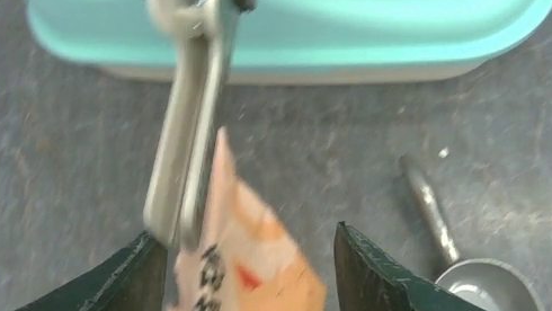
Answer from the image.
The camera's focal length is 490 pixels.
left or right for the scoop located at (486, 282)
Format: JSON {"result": "right"}
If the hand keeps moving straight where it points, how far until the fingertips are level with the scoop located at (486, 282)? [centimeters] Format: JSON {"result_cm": 10.1}
